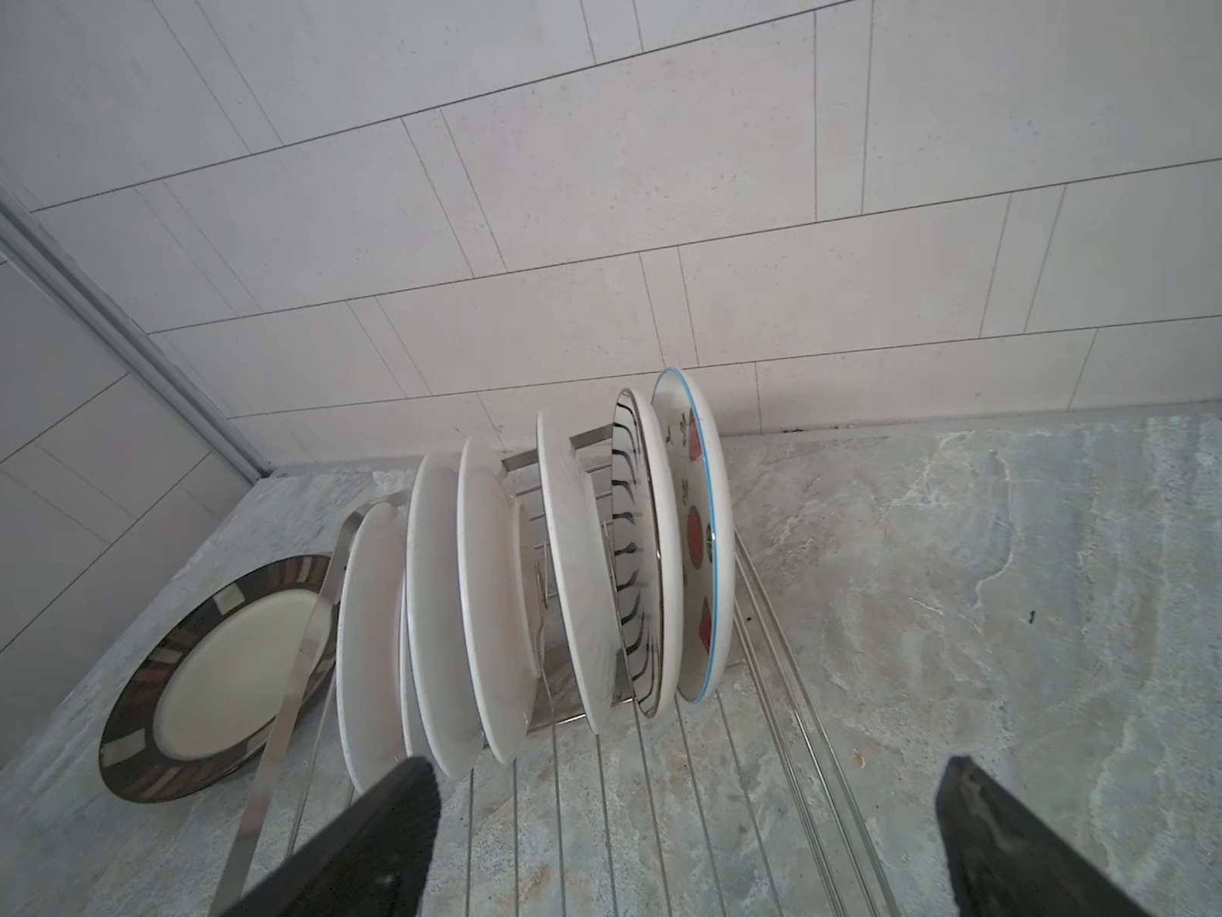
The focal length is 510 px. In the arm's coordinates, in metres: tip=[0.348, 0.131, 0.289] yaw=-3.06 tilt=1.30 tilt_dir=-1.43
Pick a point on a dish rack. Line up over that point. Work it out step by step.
Dish rack: pixel (733, 813)
Spot straight below the gripper: below the image
Error right in the image: about -0.018 m
Error up in the image: about 0.080 m
Image right, in the arm's axes = (cos(yaw), sin(yaw)) = (cos(-3.06), sin(-3.06)) = (-0.997, -0.082)
Image up, in the arm's axes = (-sin(yaw), cos(yaw)) = (0.082, -0.997)
Move = error right * image right + error up * image up = -0.018 * (-0.997, -0.082) + 0.080 * (0.082, -0.997) = (0.025, -0.078) m
New position = tip + move = (0.348, 0.131) + (0.025, -0.078) = (0.373, 0.053) m
Distance to move = sqrt(0.025^2 + (-0.078)^2) = 0.082 m
Lined up before the move (within 0.02 m)? 0.082 >= 0.02, so no
